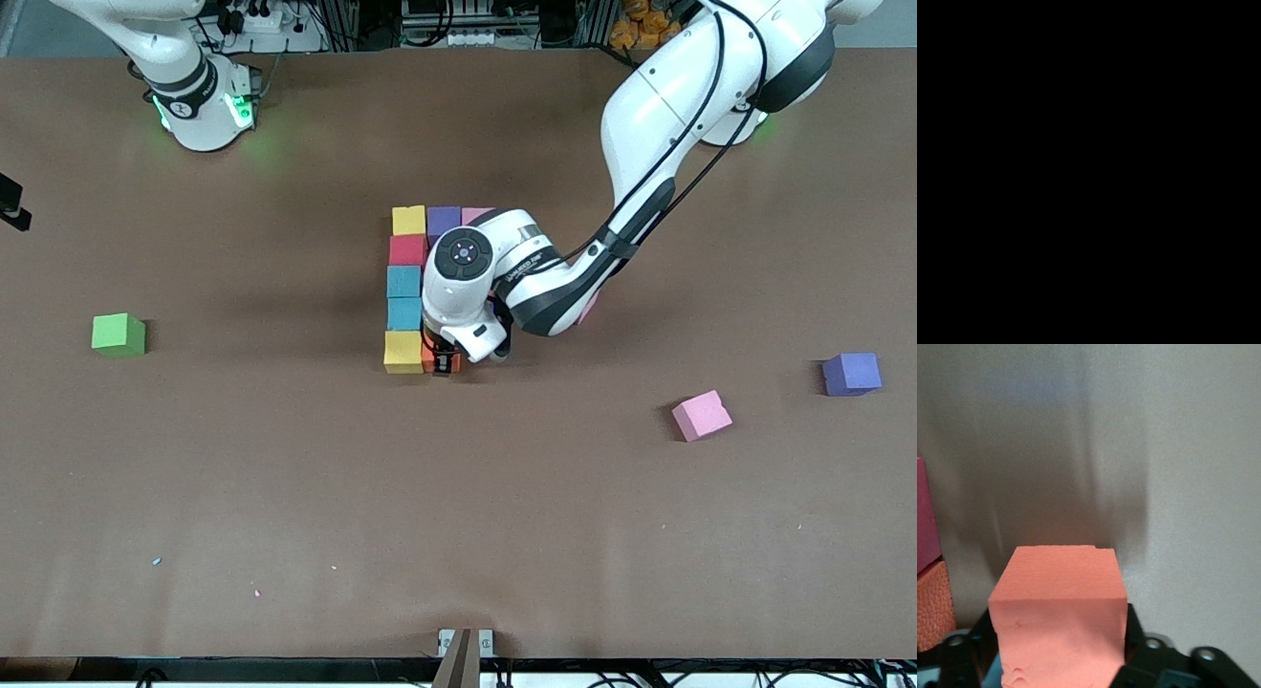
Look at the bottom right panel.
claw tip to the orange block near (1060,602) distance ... 0.057 meters.
